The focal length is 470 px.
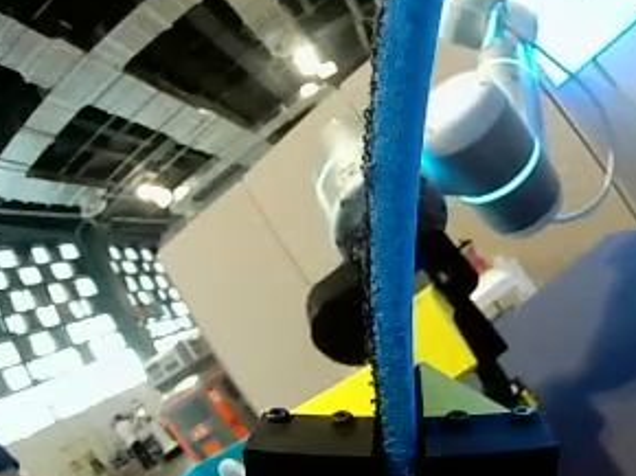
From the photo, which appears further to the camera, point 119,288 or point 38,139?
point 119,288

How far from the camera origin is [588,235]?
6.263 ft

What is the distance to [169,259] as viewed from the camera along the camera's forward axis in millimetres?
2834

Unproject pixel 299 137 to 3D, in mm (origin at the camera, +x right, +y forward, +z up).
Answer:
(-109, 2493, 545)

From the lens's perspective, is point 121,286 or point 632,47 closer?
point 632,47

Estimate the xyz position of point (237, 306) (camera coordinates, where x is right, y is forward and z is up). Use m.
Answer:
(-0.475, 2.689, -0.400)

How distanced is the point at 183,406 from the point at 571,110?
3964mm

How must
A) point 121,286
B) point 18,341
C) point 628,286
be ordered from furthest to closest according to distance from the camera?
point 121,286
point 18,341
point 628,286

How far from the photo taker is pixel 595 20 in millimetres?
1478

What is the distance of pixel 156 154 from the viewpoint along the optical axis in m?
7.662

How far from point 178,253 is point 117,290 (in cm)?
593.7

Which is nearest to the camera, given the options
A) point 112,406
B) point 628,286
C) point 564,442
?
point 564,442

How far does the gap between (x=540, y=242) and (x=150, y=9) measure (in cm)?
520.2

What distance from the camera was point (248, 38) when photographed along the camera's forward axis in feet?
21.163

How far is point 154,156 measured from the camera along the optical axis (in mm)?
7708

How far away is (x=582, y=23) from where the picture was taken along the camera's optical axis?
1518 millimetres

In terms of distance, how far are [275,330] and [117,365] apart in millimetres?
6426

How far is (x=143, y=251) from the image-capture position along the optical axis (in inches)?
318.77

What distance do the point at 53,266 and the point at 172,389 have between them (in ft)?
17.074

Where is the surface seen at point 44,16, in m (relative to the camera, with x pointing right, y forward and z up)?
(-3.633, 4.684, 2.612)

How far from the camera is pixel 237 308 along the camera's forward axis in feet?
8.825

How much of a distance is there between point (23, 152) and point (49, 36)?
6.866 ft
